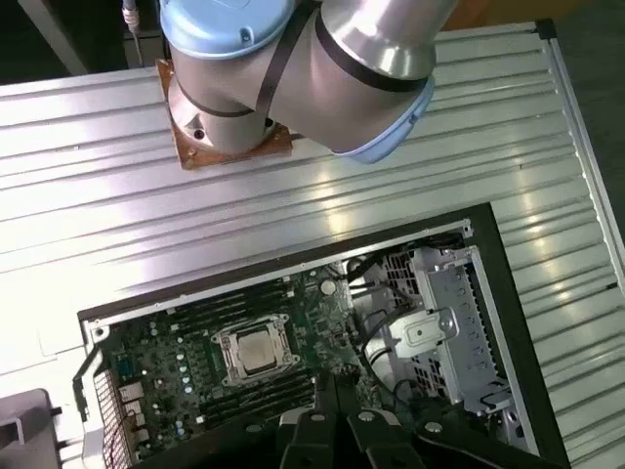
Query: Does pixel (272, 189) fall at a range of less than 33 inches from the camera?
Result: Yes
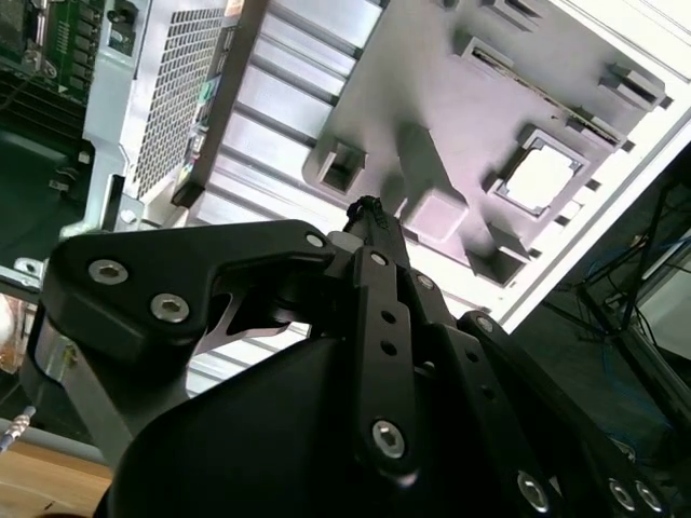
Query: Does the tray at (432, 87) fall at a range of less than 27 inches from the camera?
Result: Yes
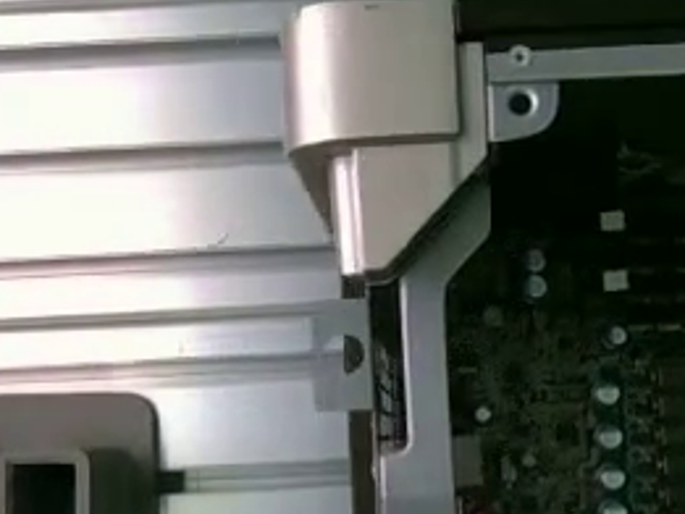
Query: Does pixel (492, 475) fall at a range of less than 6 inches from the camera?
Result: No
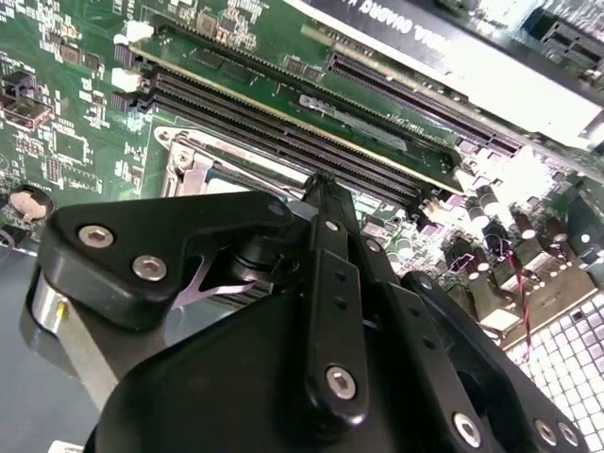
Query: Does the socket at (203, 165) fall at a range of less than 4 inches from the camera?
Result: No
